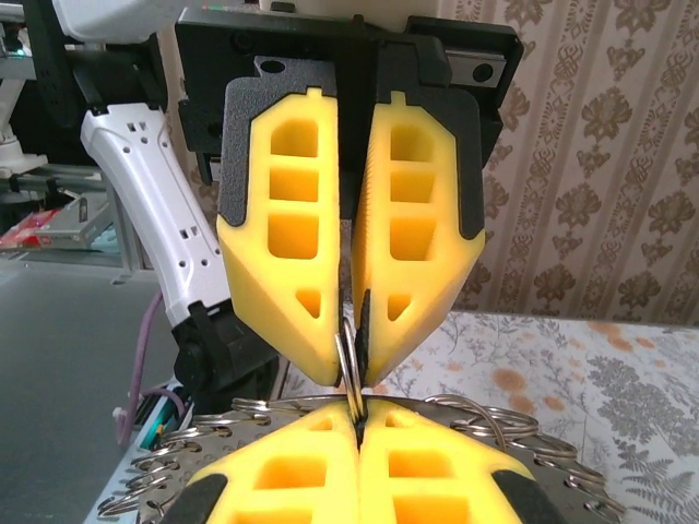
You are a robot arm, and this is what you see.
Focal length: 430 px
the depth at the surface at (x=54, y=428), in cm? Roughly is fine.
42
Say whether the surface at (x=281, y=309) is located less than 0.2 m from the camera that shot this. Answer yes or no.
yes
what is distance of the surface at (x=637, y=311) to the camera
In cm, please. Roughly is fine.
73
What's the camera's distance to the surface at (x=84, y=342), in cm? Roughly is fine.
54
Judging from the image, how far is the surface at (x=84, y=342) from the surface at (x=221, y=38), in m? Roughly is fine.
0.56
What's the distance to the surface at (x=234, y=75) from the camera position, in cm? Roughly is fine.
12
